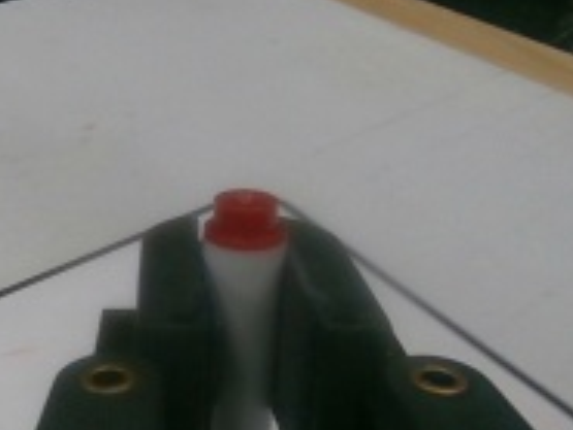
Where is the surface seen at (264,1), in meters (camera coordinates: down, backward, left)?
(-0.149, -0.484, 0.017)

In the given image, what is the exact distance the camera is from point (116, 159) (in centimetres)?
31.0

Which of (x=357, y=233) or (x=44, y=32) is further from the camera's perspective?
(x=44, y=32)

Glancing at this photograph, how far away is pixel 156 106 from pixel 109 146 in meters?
0.045

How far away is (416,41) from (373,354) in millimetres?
396

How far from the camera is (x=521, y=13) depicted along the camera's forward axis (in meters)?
1.713

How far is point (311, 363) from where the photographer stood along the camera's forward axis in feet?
0.255

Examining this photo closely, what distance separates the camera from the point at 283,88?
1.249 feet

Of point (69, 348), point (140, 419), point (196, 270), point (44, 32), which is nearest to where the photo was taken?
point (140, 419)

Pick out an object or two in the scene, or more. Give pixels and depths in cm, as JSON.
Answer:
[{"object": "white marker", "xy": [240, 304], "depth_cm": 9.1}]

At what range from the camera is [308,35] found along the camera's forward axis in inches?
17.33

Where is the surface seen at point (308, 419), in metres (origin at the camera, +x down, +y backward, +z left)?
(0.024, -0.079, -0.002)

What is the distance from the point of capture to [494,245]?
11.17 inches

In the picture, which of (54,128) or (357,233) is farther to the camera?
(54,128)

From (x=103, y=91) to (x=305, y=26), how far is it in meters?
0.152

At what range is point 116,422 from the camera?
0.062m

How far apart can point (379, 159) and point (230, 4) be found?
20.7 centimetres

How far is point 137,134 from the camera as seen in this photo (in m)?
0.328
